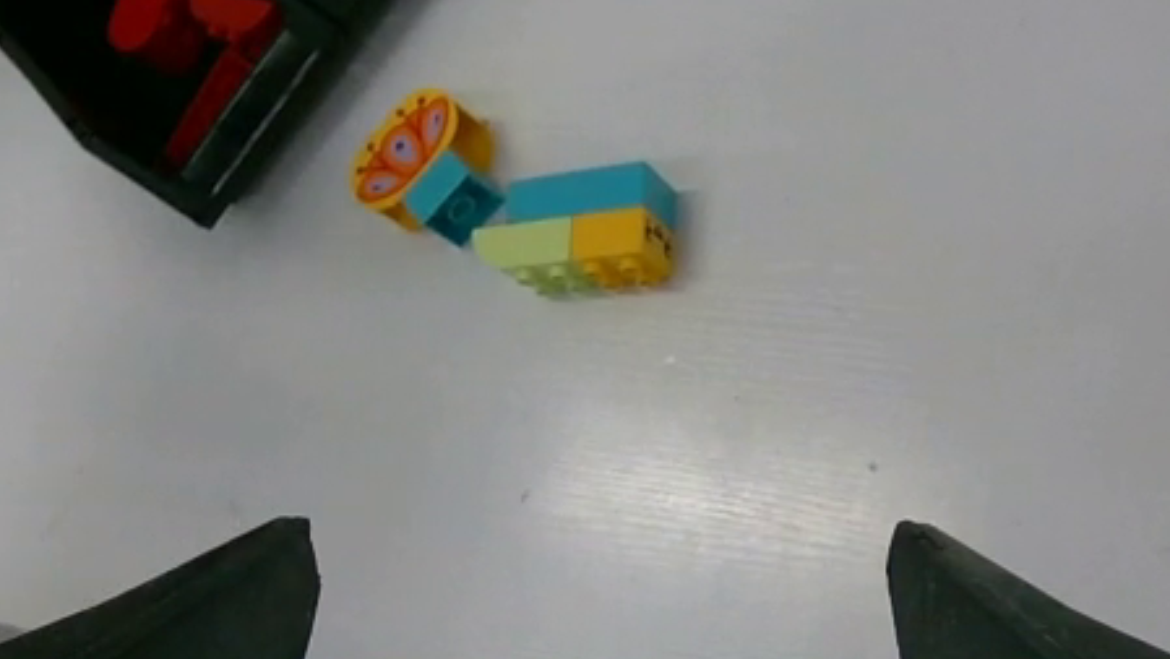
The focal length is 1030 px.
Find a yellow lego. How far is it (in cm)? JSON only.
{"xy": [618, 246], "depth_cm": 40.1}
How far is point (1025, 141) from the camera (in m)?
0.374
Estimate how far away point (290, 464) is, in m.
0.490
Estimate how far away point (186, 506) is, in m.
0.513
